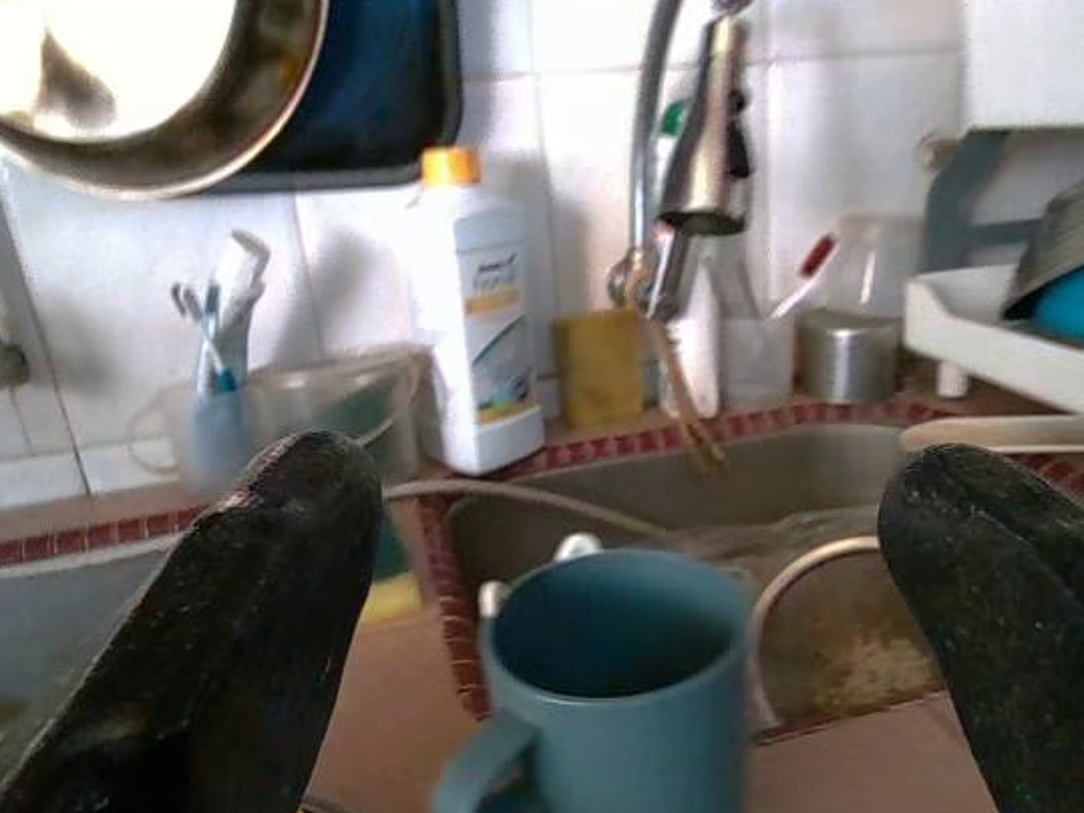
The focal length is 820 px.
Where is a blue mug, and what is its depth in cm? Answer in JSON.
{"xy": [598, 785], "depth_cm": 22.5}
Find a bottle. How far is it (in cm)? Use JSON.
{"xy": [463, 242], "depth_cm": 53.1}
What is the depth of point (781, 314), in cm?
66.8
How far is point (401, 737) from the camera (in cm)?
33.3
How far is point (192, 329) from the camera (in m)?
0.593
